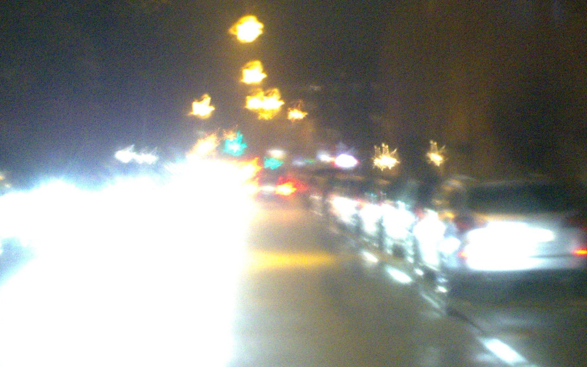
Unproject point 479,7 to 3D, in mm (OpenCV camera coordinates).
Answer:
(10084, -9523, 63727)

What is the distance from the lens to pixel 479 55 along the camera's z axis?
209 ft

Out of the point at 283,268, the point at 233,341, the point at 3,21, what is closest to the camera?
the point at 233,341

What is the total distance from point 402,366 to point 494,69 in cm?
4906

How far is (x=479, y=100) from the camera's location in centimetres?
6388

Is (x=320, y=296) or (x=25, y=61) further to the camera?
(x=25, y=61)

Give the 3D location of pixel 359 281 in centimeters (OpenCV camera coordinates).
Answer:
(92, 136, 1637)

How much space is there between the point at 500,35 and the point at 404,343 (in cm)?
4453

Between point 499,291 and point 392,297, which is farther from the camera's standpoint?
point 392,297

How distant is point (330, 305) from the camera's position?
13.8 m

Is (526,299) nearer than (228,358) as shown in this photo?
No

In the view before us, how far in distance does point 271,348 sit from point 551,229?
184 inches

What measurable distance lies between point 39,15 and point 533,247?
818 inches

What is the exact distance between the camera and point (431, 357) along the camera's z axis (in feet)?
32.4

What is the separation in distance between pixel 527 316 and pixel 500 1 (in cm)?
4212

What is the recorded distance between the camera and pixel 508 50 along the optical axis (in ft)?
174

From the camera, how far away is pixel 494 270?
1349 cm

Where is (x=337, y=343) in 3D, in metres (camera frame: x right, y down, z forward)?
(0.40, 1.43, 10.56)

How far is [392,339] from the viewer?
10.9 metres

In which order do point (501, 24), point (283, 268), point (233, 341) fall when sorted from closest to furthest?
point (233, 341) → point (283, 268) → point (501, 24)

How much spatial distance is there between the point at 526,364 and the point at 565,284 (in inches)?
40.3

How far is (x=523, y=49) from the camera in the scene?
5298cm

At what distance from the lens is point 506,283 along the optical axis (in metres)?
13.5
